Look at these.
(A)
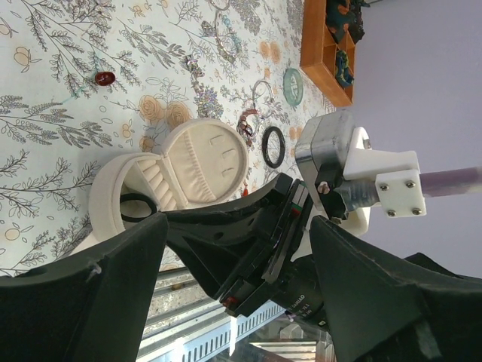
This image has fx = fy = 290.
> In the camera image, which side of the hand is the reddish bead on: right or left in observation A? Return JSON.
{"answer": "left"}
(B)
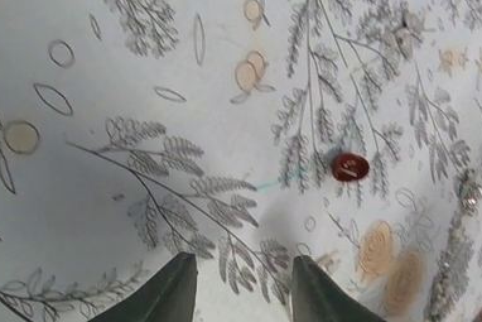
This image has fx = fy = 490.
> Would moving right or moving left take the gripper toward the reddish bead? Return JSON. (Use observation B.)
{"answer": "right"}
